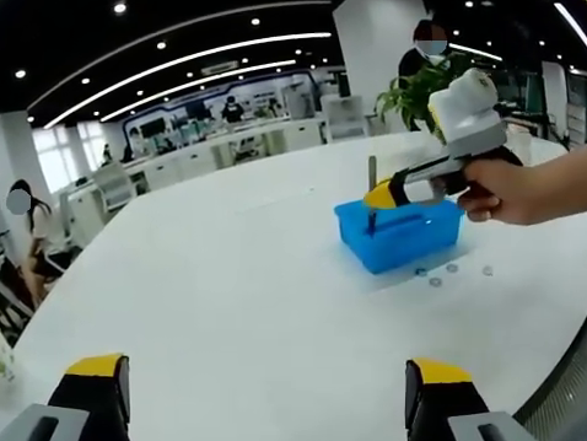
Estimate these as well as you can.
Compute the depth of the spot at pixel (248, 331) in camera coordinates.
0.262 metres
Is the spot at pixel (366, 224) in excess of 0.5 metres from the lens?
nope
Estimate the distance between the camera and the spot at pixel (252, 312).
0.286 metres
